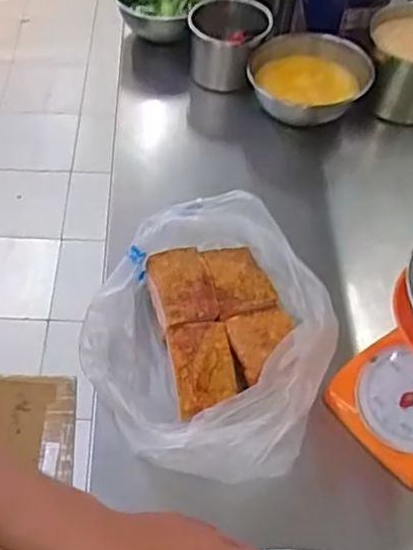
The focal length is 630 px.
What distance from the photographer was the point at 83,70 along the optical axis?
2435mm

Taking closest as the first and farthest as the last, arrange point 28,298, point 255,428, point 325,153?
point 255,428 → point 325,153 → point 28,298

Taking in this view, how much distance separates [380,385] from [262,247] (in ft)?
0.655

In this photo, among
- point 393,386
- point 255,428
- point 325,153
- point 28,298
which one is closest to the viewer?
point 255,428

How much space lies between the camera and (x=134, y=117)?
3.396ft

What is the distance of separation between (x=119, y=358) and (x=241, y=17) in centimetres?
59.9

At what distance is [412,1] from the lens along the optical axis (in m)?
1.032

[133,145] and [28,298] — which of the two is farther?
[28,298]

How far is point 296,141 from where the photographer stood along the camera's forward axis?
3.196 feet

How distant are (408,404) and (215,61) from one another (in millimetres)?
580

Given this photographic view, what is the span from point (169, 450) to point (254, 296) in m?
0.211

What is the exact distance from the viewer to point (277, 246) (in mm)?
746

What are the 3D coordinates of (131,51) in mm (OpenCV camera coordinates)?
(-132, -378, 1108)

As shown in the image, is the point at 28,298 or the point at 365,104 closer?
the point at 365,104

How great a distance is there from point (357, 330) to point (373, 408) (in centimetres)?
16.0

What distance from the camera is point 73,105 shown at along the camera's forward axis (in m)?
2.402

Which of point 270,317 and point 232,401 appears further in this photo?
point 270,317

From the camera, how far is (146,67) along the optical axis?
1.092m

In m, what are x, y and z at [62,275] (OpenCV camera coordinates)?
(-0.440, 0.001, 1.889)

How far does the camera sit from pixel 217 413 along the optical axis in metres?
0.571

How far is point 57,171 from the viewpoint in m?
2.178

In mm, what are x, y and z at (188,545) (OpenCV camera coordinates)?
(-11, 166, 379)

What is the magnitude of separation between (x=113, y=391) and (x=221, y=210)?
26.1cm
